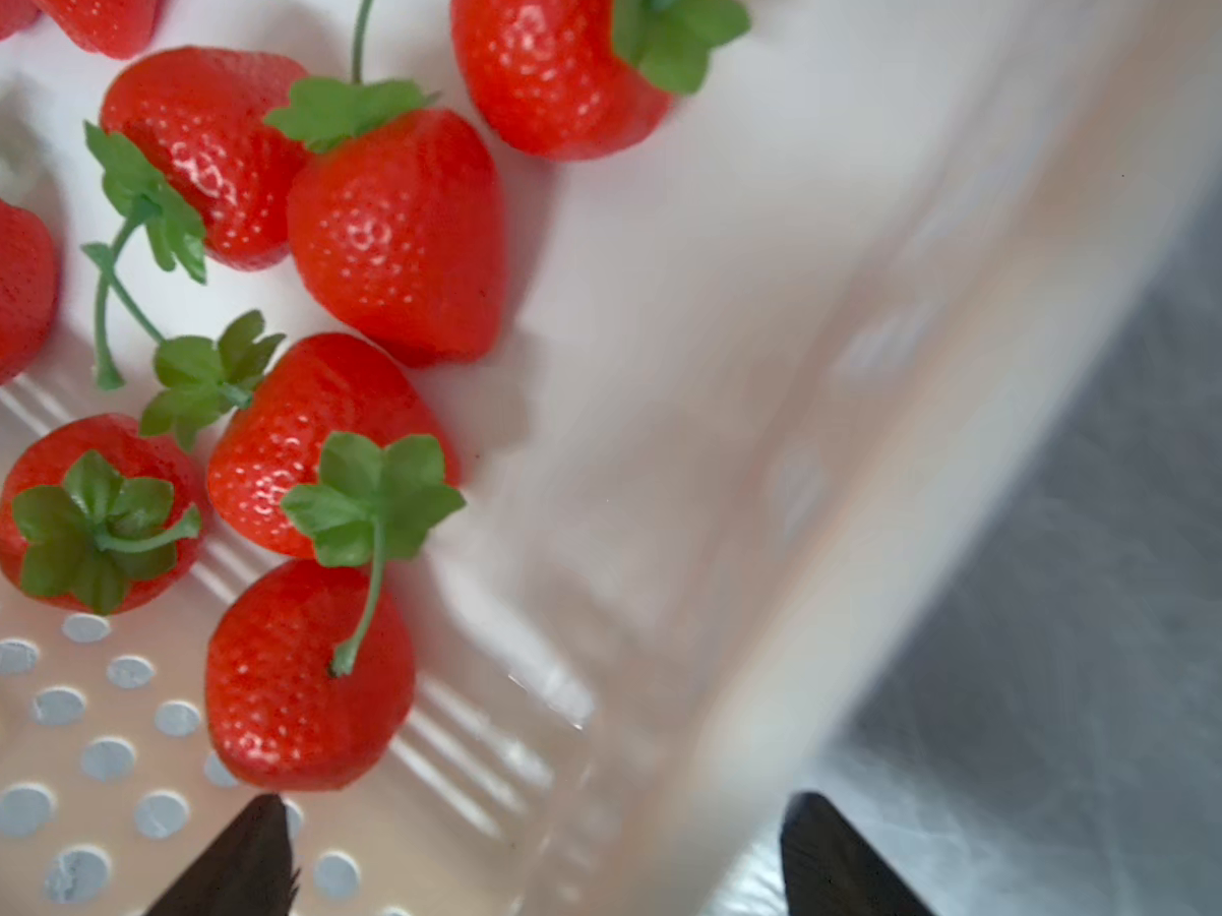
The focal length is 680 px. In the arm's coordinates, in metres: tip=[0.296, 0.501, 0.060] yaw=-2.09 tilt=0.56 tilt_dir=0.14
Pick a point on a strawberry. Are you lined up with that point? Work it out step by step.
Strawberry: pixel (100, 522)
Going straight down, the gripper lands at: (613, 723)
Gap right in the image ≈ -0.104 m
Gap up in the image ≈ 0.034 m
Image right, in the arm's axes = (cos(yaw), sin(yaw)) = (cos(-2.09), sin(-2.09)) = (-0.496, -0.868)
Image up, in the arm's axes = (-sin(yaw), cos(yaw)) = (0.868, -0.496)
Move = gap right × image right + gap up × image up = -0.104 × (-0.496, -0.868) + 0.034 × (0.868, -0.496) = (0.081, 0.073) m
Target = tip + move = (0.296, 0.501) + (0.081, 0.073) = (0.377, 0.574) m
Length of the move = √(0.081² + 0.073²) = 0.109 m
Lined up (within 0.02 m)? 0.109 ≥ 0.02, so no
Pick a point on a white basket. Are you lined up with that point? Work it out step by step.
White basket: pixel (825, 293)
Going straight down, the gripper lands at: (613, 723)
Gap right in the image ≈ 0.036 m
Gap up in the image ≈ 0.074 m
Image right, in the arm's axes = (cos(yaw), sin(yaw)) = (cos(-2.09), sin(-2.09)) = (-0.496, -0.868)
Image up, in the arm's axes = (-sin(yaw), cos(yaw)) = (0.868, -0.496)
Move = gap right × image right + gap up × image up = 0.036 × (-0.496, -0.868) + 0.074 × (0.868, -0.496) = (0.046, -0.068) m
Target = tip + move = (0.296, 0.501) + (0.046, -0.068) = (0.342, 0.433) m
Length of the move = √(0.046² + (-0.068)²) = 0.082 m
Lined up (within 0.02 m)? 0.082 ≥ 0.02, so no
